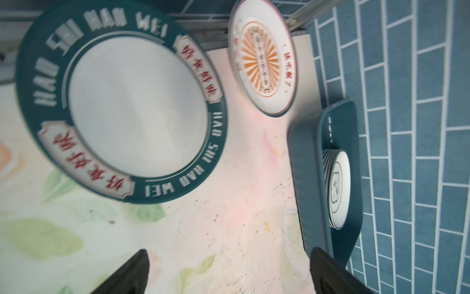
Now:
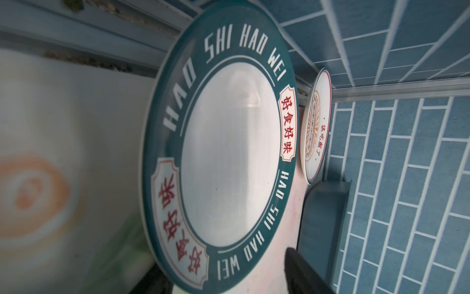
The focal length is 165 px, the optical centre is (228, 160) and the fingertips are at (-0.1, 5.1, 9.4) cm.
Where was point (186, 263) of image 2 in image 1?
[103, 183]
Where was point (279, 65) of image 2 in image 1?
[156, 23]
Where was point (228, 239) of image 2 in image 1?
[159, 172]
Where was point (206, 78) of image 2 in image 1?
[72, 64]
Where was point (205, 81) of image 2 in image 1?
[71, 66]
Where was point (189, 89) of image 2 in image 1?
[55, 77]
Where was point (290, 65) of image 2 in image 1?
[166, 18]
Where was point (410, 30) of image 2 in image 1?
out of view
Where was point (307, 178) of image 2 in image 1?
[266, 113]
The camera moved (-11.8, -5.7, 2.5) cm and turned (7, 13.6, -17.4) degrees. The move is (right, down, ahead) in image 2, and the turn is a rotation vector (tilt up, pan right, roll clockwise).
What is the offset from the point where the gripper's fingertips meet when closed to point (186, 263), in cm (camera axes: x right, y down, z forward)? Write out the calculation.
Match in image 1: (103, 183)
Lens distortion: small
Corrected for the turn = (103, 183) rotated by (-7, -13.6, 17.4) degrees = (19, 156)
Disparity in x = 19 − 186 = -167 px
Pixels from centre = 19 − 228 = -209 px
Depth = (focal length × move right − pixels from centre × move ahead) / disparity = (165 × (-11.8) − (-209) × 2.5) / (-167) = (-1947 − (-522.5)) / (-167) = -1424.5 / (-167) = 8.5 cm
Right of the camera ≈ -2.2 cm
Down from the camera ≈ 5.0 cm
Offset = (right, down, depth) − fingertips = (-2.2, 5.0, 8.5) − (-0.1, 5.1, 9.4) = (-2.1, -0.1, -0.9) cm
Between the fingers? maybe
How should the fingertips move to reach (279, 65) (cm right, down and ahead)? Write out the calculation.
Match in image 1: (156, 23)
Lens distortion: small
Corrected for the turn = (156, 23) rotated by (-7, -13.6, 17.4) degrees = (159, 22)
Disparity in x = 159 − 279 = -120 px
Pixels from centre = 159 − 228 = -69 px
Depth = (focal length × move right − pixels from centre × move ahead) / disparity = (165 × (-11.8) − (-69) × 2.5) / (-120) = (-1947 − (-172.5)) / (-120) = -1774.5 / (-120) = 14.8 cm
Right of the camera ≈ 4.6 cm
Down from the camera ≈ -8.0 cm
Offset = (right, down, depth) − fingertips = (4.6, -8.0, 14.8) − (-0.1, 5.1, 9.4) = (4.7, -13.1, 5.4) cm
Between the fingers? no
